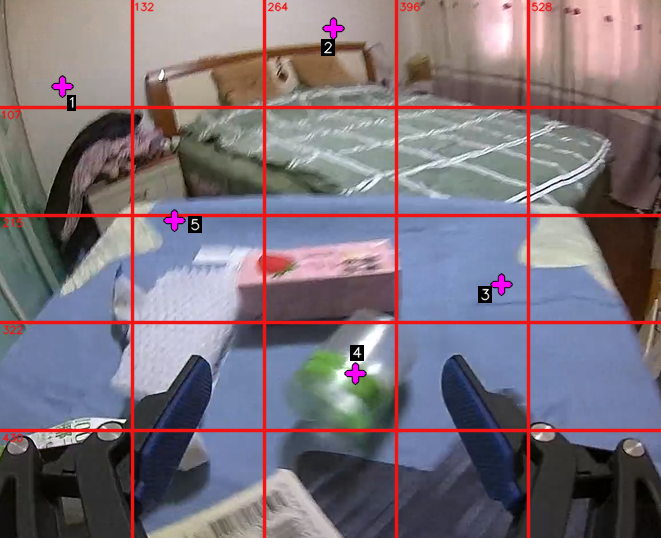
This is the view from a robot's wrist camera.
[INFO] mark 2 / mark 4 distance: 305 cm
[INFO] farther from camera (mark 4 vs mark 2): mark 2
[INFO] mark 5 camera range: 42 cm
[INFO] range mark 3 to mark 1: 241 cm
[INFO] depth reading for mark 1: 145 cm
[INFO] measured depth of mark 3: 28 cm
